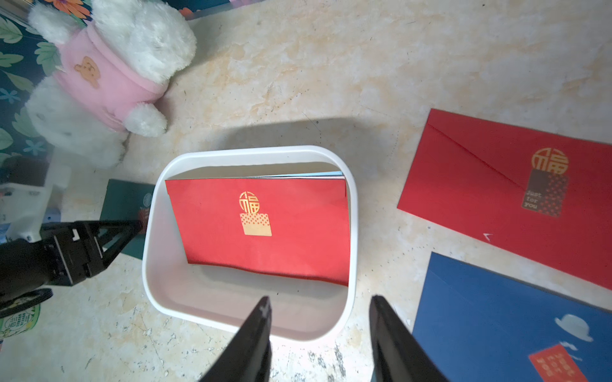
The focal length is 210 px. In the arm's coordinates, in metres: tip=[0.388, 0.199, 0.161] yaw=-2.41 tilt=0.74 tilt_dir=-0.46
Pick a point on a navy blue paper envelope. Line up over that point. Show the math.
Navy blue paper envelope: at (487, 320)
Where the gripper would land: (350, 275)
Offset right in the picture ≈ 0.111 m
Offset up in the picture ≈ -0.039 m
Picture right, in the arm's axes = (cos(yaw), sin(yaw)) = (cos(-2.41), sin(-2.41)) = (-0.744, -0.668)
Picture up, in the arm's axes = (-sin(yaw), cos(yaw)) = (0.668, -0.744)
Move = offset right × picture right + offset up × picture up = 0.111 × (-0.744, -0.668) + (-0.039) × (0.668, -0.744) = (-0.109, -0.045) m
Goal = tip + move = (0.388, 0.199) + (-0.109, -0.045) = (0.279, 0.154) m
Length of the move = √((-0.109)² + (-0.045)²) = 0.118 m
Lined up already (within 0.02 m)? 0.118 ≥ 0.02, so no
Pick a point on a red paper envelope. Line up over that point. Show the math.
Red paper envelope: at (515, 186)
Where the gripper would land: (350, 275)
Offset right in the picture ≈ 0.148 m
Offset up in the picture ≈ 0.073 m
Picture right, in the arm's axes = (cos(yaw), sin(yaw)) = (cos(-2.41), sin(-2.41)) = (-0.744, -0.668)
Picture up, in the arm's axes = (-sin(yaw), cos(yaw)) = (0.668, -0.744)
Move = offset right × picture right + offset up × picture up = 0.148 × (-0.744, -0.668) + 0.073 × (0.668, -0.744) = (-0.061, -0.153) m
Goal = tip + move = (0.388, 0.199) + (-0.061, -0.153) = (0.327, 0.046) m
Length of the move = √((-0.061)² + (-0.153)²) = 0.165 m
Lined up already (within 0.02 m)? 0.165 ≥ 0.02, so no
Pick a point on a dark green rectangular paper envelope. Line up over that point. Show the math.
Dark green rectangular paper envelope: at (128, 196)
Where the gripper would land: (350, 275)
Offset right in the picture ≈ -0.395 m
Offset up in the picture ≈ 0.091 m
Picture right, in the arm's axes = (cos(yaw), sin(yaw)) = (cos(-2.41), sin(-2.41)) = (-0.744, -0.668)
Picture up, in the arm's axes = (-sin(yaw), cos(yaw)) = (0.668, -0.744)
Move = offset right × picture right + offset up × picture up = -0.395 × (-0.744, -0.668) + 0.091 × (0.668, -0.744) = (0.355, 0.196) m
Goal = tip + move = (0.388, 0.199) + (0.355, 0.196) = (0.743, 0.395) m
Length of the move = √(0.355² + 0.196²) = 0.406 m
Lined up already (within 0.02 m)? 0.406 ≥ 0.02, so no
